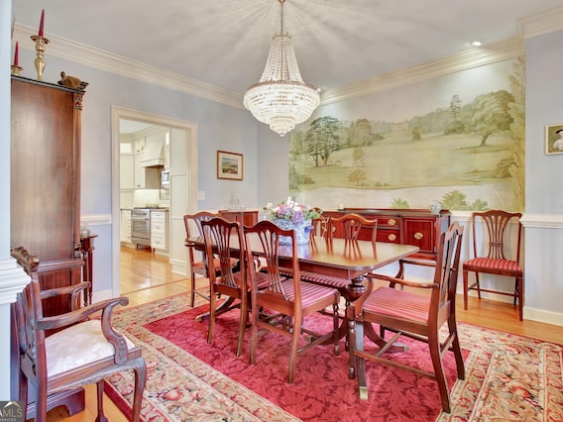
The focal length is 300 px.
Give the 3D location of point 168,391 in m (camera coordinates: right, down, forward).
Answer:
(-0.68, 1.09, 1.81)

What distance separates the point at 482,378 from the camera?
194 cm

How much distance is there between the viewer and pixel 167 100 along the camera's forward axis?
4171 mm

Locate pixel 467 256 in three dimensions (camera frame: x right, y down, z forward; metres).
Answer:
(2.22, 0.54, 3.67)

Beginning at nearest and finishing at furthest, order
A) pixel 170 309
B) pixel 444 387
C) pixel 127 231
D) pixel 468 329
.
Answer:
1. pixel 444 387
2. pixel 468 329
3. pixel 170 309
4. pixel 127 231

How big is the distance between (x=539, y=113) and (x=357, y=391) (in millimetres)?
2996

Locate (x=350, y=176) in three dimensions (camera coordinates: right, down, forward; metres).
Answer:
(1.04, -0.52, 4.61)

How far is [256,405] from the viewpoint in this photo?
1681mm

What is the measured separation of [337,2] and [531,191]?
251 cm

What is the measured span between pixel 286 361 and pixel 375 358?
69cm

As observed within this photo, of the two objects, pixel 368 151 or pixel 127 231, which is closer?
pixel 368 151

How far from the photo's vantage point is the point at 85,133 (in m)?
3.39

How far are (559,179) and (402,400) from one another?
98.9 inches

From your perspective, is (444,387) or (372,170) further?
(372,170)

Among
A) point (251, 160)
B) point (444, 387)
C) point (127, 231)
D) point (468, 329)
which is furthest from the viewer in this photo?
point (127, 231)

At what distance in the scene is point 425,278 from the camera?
4.00 m

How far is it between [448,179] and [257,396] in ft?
11.0

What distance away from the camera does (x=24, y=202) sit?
1.64m

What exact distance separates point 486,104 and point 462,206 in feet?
3.92

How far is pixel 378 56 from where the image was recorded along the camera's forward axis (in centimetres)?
367

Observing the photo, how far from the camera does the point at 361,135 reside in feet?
14.7

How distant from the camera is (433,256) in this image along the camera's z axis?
3412 millimetres

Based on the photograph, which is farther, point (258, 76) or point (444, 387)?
point (258, 76)
